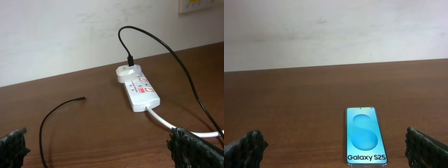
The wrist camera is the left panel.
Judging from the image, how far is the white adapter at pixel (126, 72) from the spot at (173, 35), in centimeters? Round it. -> About 30 cm.
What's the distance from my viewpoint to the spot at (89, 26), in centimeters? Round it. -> About 54 cm.
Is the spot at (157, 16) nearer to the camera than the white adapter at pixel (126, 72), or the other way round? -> The white adapter at pixel (126, 72).
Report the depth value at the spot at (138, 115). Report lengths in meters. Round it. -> About 0.34 m.
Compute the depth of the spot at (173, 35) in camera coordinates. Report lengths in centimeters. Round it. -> About 60 cm.
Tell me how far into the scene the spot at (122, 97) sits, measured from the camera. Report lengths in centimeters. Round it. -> About 41 cm.
